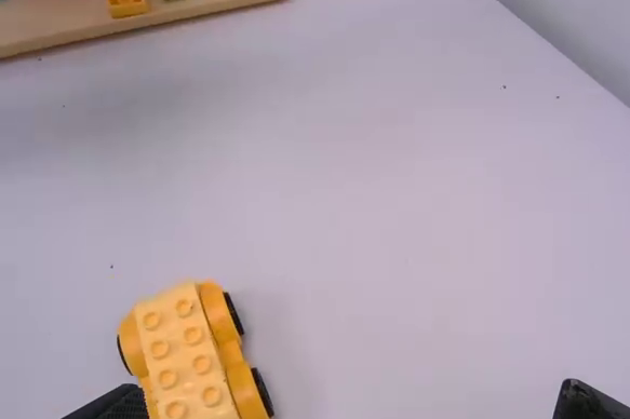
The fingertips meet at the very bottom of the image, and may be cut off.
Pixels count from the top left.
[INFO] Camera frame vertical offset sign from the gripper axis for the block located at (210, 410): Down.
